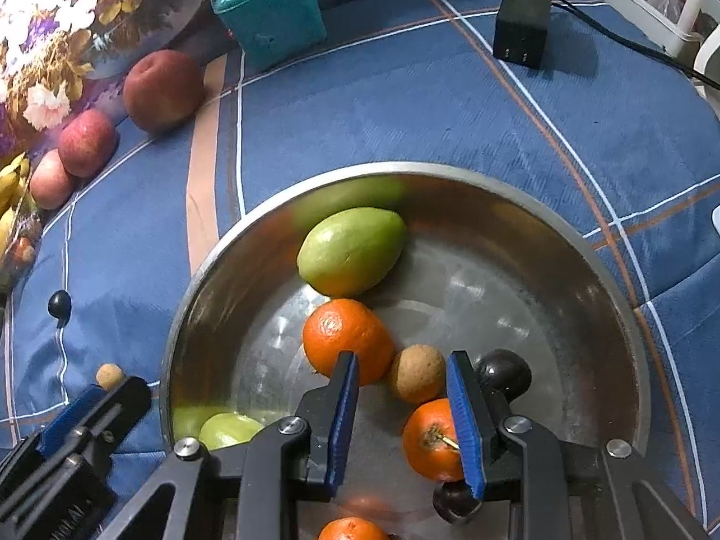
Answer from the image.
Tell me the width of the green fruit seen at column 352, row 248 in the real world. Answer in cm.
Approx. 5.0cm.
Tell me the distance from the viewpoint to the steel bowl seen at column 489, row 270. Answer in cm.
Approx. 16.8cm.
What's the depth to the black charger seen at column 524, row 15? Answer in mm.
Approx. 180mm.
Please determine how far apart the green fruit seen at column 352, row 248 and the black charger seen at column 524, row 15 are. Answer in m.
Approx. 0.204m.
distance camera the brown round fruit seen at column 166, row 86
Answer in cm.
Approx. 20.5cm.
